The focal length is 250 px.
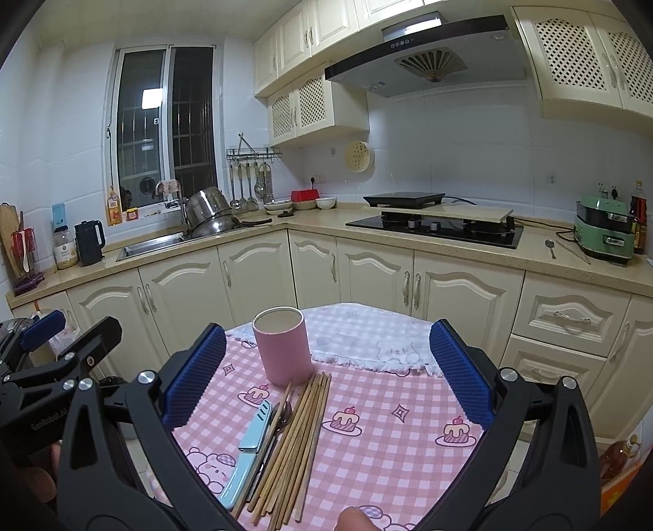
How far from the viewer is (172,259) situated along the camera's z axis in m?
1.034

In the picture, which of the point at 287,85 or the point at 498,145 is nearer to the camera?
the point at 498,145

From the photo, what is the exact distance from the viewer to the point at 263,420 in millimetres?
286

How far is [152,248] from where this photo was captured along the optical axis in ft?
3.672

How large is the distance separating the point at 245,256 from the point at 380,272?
28.26 inches

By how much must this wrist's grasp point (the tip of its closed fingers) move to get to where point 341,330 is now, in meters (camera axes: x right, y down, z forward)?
(0.025, 0.127, 0.376)

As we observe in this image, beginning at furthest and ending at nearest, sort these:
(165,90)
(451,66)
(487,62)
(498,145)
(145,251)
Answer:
1. (165,90)
2. (145,251)
3. (498,145)
4. (451,66)
5. (487,62)

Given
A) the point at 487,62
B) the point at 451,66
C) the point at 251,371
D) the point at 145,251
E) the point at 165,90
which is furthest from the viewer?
the point at 165,90

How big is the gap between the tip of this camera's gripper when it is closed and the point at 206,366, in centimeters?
6.7

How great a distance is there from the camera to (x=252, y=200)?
72.63 inches

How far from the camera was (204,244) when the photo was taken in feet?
3.724

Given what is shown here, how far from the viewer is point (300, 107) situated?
1.485 meters

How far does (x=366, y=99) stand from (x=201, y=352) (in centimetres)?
173.8

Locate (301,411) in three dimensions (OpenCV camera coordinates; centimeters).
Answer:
(-3.8, 22.4, 30.2)

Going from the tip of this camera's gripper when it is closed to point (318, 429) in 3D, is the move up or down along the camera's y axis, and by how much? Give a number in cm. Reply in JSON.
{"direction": "down", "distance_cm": 19.8}

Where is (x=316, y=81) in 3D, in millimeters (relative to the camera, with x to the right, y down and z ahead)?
(-75, -1054, 1313)

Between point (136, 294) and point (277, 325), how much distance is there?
3.179 ft

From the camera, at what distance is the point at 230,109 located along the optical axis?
5.219 feet

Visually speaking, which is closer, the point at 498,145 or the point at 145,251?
the point at 498,145

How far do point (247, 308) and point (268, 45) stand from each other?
187.3 centimetres

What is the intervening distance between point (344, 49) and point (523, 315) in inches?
57.94

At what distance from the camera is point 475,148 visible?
105.7 cm

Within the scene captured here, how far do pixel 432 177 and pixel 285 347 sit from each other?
4.184ft

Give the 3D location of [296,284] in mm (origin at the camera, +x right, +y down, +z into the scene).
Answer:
(-201, 200, 1525)

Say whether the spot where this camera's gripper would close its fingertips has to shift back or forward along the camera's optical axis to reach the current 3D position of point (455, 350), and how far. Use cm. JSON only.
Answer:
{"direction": "back", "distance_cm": 4.3}

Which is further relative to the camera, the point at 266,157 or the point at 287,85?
the point at 266,157

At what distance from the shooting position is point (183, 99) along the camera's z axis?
54.77 inches
